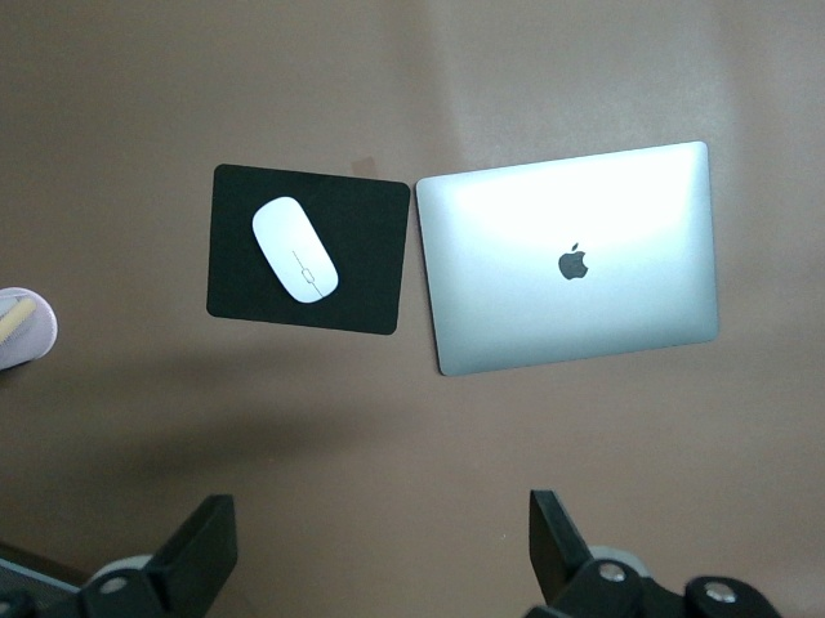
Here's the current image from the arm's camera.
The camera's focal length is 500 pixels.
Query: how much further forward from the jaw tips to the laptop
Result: 14.6 in.
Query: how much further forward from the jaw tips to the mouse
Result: 13.9 in.
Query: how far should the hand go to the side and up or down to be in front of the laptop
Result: 6.8 in right; 3.5 in up.
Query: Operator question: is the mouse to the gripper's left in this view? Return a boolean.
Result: True
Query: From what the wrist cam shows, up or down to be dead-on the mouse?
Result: Up.
